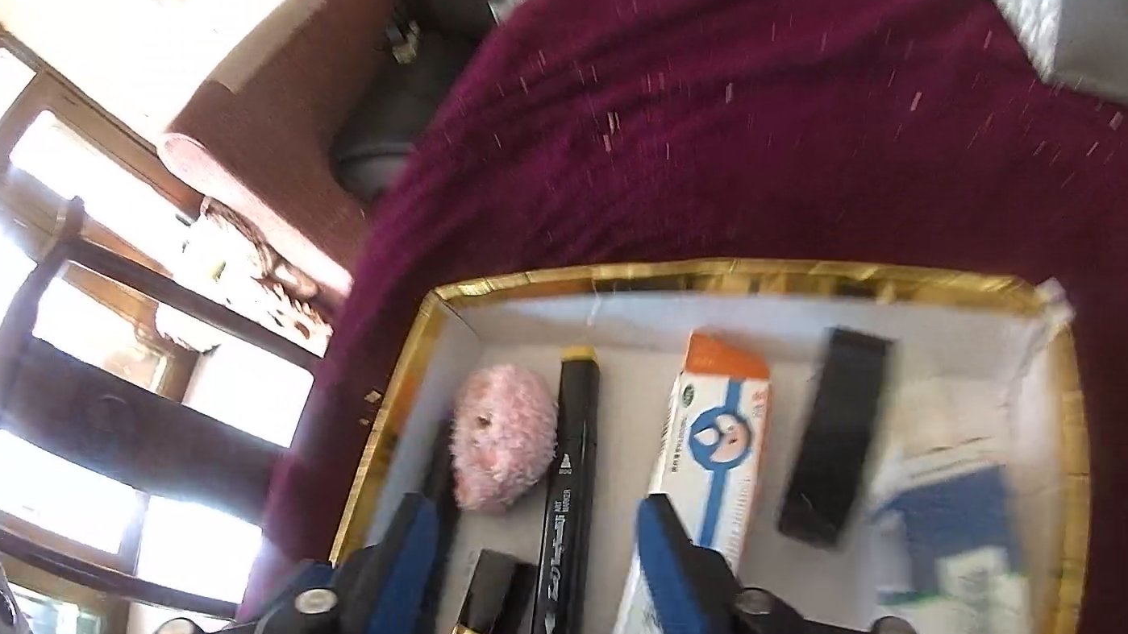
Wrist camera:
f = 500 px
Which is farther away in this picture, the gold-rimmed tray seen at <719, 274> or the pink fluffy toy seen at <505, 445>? That's the pink fluffy toy.
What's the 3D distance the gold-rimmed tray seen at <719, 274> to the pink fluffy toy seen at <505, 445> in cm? ~9.1 cm
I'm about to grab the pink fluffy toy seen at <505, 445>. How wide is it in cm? Around 3.7 cm, I'd say.
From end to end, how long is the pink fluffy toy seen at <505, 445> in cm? Estimated 5.5 cm.
